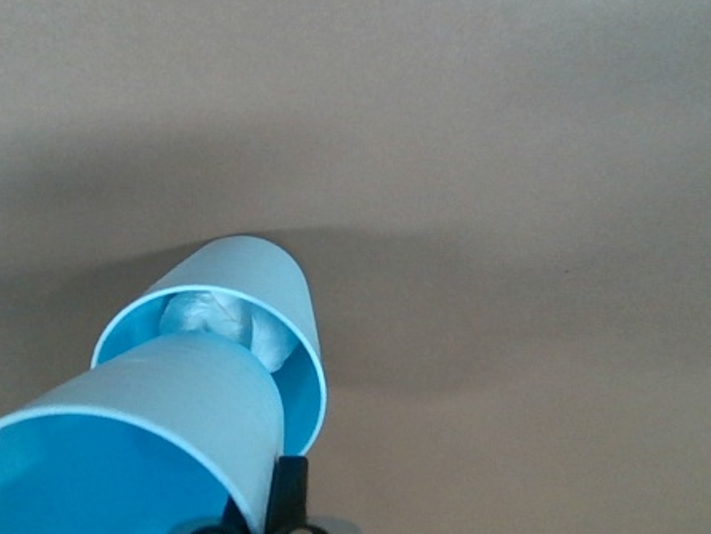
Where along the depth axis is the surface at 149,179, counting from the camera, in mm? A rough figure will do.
255 mm.
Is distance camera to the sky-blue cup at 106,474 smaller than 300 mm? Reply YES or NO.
YES
